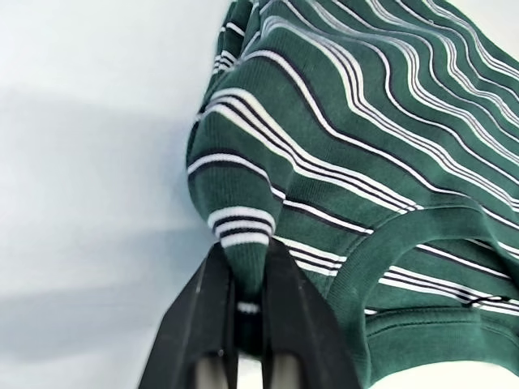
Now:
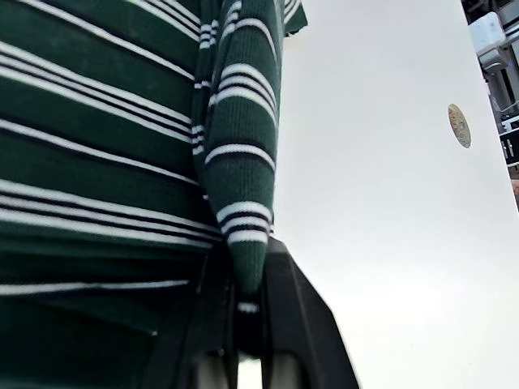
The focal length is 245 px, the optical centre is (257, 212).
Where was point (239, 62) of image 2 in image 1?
moved
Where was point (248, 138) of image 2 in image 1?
moved
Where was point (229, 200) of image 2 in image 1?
on the gripper
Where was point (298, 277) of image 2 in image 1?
on the gripper
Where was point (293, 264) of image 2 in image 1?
on the gripper
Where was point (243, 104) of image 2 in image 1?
moved
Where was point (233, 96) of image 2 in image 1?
moved
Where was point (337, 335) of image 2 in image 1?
on the gripper
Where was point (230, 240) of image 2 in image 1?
on the gripper
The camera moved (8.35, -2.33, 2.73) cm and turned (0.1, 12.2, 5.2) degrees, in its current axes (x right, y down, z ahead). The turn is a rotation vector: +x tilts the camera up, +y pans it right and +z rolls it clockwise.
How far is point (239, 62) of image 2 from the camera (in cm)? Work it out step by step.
In image 1: it moved, so can't triangulate
Depth ~ 8.6 cm
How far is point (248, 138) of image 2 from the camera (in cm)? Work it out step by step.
In image 1: it moved, so can't triangulate
Depth ~ 7.7 cm
